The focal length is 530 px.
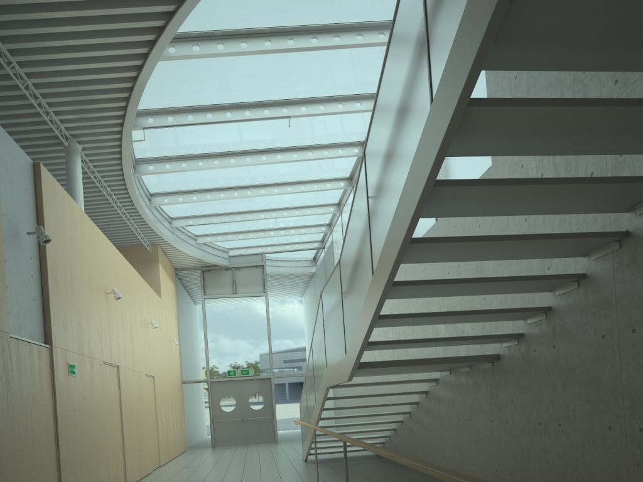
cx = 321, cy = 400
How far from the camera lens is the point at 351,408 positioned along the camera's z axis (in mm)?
8111

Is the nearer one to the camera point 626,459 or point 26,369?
point 626,459

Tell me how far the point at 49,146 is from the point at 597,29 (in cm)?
807

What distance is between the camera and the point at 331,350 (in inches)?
255

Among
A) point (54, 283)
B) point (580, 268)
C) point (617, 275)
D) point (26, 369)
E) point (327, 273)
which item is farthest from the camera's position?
point (327, 273)

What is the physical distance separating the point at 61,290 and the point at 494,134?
17.9 ft

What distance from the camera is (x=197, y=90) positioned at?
25.7 ft

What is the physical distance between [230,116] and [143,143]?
1683mm

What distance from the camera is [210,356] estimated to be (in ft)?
54.9

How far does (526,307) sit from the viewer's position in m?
4.84

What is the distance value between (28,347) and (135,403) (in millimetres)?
4536

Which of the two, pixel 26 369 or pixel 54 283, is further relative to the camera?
pixel 54 283

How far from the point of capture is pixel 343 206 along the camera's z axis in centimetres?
1341

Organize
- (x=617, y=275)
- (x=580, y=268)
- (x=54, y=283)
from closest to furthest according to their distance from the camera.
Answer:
(x=617, y=275) → (x=580, y=268) → (x=54, y=283)

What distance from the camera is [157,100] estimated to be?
7.94 meters

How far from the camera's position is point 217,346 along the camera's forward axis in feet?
55.0

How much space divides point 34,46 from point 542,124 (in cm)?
576

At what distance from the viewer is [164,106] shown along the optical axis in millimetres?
8133

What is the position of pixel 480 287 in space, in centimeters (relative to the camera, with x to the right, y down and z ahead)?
(120, -86, 403)

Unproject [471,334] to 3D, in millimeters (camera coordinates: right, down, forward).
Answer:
(1714, -750, 6082)

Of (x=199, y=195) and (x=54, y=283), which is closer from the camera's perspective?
(x=54, y=283)

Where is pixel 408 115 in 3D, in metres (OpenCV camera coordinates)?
(0.48, -1.59, 2.97)

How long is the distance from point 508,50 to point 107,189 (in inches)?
356
